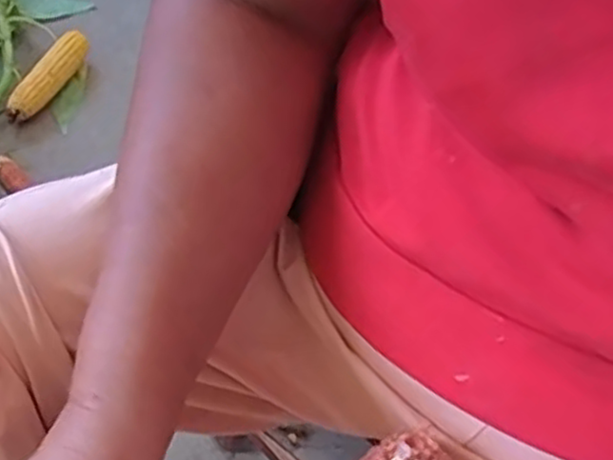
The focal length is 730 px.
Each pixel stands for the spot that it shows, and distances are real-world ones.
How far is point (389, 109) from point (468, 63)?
8.1 cm

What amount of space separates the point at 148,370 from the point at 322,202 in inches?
5.02

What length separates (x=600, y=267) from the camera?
279 mm

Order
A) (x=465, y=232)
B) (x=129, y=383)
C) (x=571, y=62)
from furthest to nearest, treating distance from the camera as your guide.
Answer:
(x=465, y=232), (x=129, y=383), (x=571, y=62)

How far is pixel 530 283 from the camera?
29.7cm

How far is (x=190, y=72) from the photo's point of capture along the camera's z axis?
31.7 cm

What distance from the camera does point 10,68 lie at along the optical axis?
3.332ft

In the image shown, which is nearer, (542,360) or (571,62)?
(571,62)

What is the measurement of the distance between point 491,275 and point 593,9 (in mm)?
114

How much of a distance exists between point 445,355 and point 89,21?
102.9 cm

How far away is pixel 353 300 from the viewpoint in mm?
342

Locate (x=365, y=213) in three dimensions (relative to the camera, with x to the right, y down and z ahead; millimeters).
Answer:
(24, -7, 336)

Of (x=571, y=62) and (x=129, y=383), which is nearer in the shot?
(x=571, y=62)

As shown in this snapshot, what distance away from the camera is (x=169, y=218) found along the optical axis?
29.7 centimetres

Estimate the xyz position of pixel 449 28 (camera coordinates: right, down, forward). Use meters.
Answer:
(0.043, -0.063, 0.247)

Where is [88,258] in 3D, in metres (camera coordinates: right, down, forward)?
(-0.101, 0.013, 0.324)

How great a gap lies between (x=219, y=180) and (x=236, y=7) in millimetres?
78

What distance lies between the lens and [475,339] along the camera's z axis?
312mm

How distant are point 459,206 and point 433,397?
0.086 m

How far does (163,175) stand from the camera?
1.003ft

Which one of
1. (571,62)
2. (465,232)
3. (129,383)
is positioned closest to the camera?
(571,62)

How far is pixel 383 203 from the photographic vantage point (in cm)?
32.8
